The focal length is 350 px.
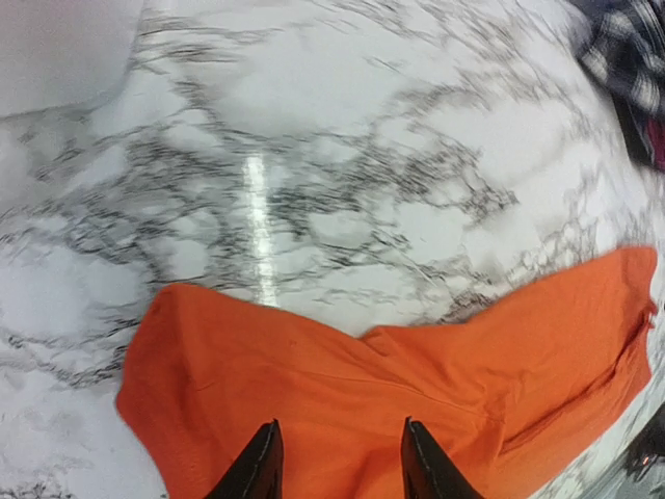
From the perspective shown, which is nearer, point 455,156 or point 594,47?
point 455,156

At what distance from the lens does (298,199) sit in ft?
0.655

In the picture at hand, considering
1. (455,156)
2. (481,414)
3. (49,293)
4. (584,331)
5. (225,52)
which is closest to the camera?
(49,293)

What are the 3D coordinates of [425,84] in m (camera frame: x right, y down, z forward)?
(0.065, -0.130, 0.238)

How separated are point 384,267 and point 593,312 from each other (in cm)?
26.2

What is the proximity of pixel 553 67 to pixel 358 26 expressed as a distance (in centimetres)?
25.6

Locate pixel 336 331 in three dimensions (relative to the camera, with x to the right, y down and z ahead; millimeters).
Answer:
(-2, 40, 186)

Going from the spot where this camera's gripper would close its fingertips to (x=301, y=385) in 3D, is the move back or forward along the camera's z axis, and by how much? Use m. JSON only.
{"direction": "forward", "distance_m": 0.086}

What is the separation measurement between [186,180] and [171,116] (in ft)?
0.131

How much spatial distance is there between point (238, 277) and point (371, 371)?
0.297 ft

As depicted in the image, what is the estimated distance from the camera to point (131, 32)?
0.510 feet

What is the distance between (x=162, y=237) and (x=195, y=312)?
4.6 cm

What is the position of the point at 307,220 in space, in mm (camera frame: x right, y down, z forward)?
(-18, -21, 201)

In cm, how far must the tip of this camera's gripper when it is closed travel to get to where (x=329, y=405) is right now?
9.8

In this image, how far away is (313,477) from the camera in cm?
18.2

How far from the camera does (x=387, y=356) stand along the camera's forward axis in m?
0.196

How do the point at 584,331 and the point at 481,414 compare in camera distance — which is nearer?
the point at 481,414

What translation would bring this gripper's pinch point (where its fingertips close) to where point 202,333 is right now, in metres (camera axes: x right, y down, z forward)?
(-0.069, -0.015, 0.069)

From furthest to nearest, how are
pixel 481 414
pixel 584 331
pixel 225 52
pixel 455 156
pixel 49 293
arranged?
pixel 584 331 → pixel 455 156 → pixel 481 414 → pixel 225 52 → pixel 49 293

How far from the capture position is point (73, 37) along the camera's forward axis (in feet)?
0.444

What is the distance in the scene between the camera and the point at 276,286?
0.633 feet

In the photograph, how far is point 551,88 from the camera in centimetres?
30.5

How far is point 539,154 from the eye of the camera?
0.285 m

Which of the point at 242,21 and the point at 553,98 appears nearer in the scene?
the point at 242,21

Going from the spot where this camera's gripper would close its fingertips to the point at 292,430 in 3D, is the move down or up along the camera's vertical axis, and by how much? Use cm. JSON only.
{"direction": "down", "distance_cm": 4.5}

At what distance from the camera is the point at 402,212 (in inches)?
8.83

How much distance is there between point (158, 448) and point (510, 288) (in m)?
0.272
